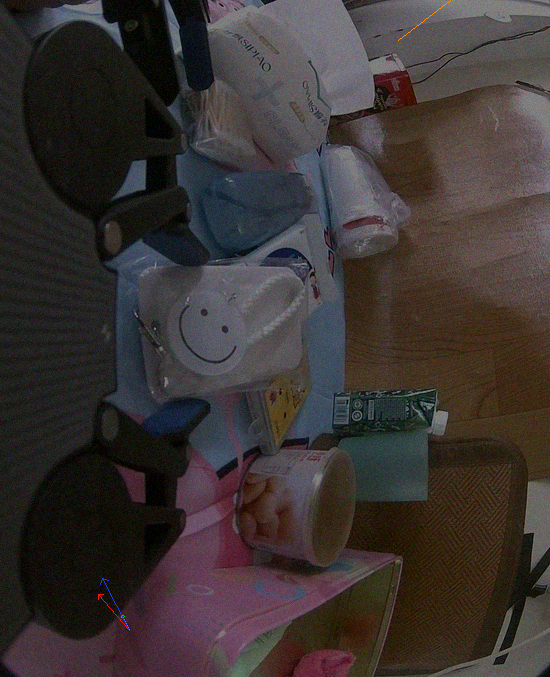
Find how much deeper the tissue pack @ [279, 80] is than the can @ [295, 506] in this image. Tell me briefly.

36 millimetres behind.

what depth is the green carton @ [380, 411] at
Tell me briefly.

Looks like 327 millimetres.

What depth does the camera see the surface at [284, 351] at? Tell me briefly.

Around 170 millimetres.

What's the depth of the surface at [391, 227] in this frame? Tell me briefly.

The depth is 376 millimetres.

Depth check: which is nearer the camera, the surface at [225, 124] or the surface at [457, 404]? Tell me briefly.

The surface at [225, 124] is nearer.

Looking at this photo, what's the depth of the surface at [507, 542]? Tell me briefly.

Approximately 229 millimetres.

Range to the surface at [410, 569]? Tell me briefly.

274 millimetres, roughly.

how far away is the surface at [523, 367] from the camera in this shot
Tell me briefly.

That's 302 millimetres.

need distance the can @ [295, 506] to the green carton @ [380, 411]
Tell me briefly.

193 millimetres or so.

